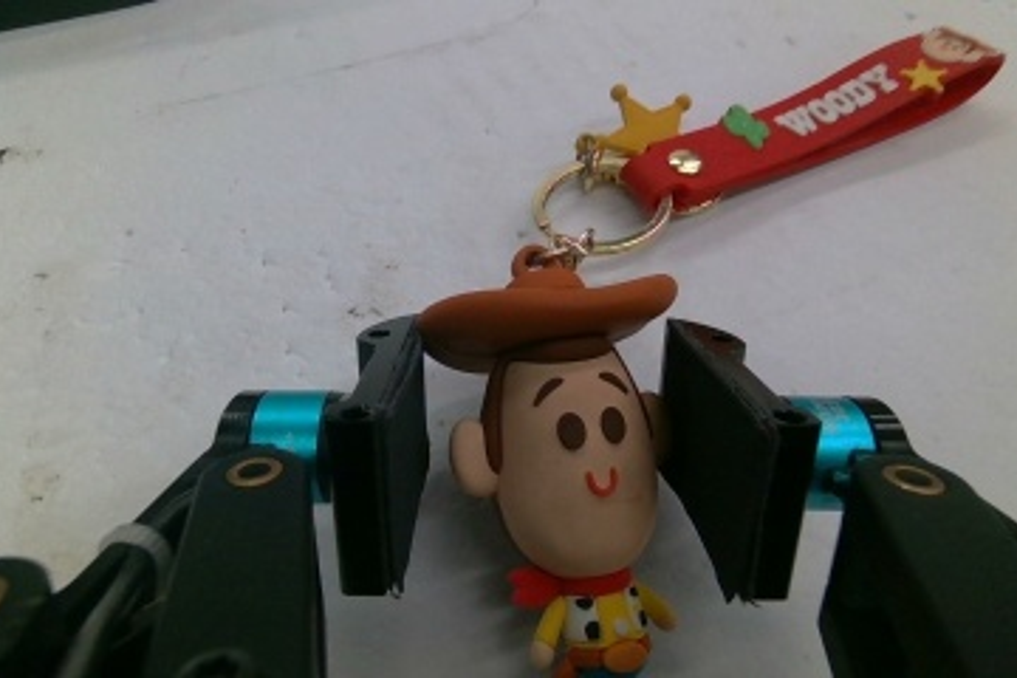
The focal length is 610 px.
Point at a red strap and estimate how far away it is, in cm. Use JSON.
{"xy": [919, 77], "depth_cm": 14.7}
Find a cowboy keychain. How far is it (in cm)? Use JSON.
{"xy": [563, 447], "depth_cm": 7.4}
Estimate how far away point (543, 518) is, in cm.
7.3
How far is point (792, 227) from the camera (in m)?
0.143
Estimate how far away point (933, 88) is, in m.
0.144
